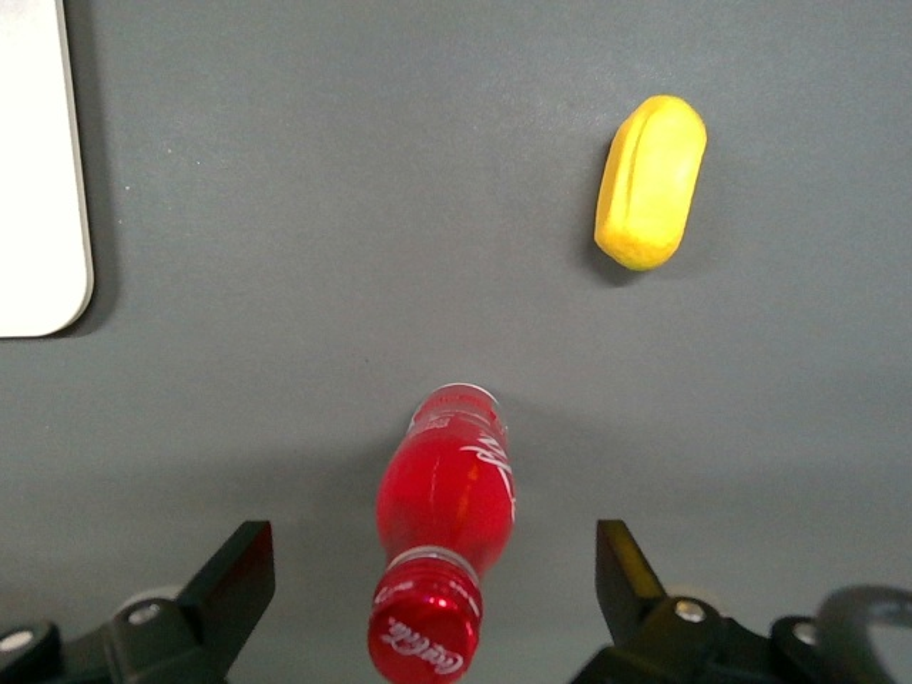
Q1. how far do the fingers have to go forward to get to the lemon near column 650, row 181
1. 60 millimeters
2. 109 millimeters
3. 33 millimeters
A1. 2. 109 millimeters

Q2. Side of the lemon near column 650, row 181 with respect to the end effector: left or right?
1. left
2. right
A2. 2. right

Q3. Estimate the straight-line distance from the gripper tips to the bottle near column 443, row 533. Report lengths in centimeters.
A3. 0.5 centimeters

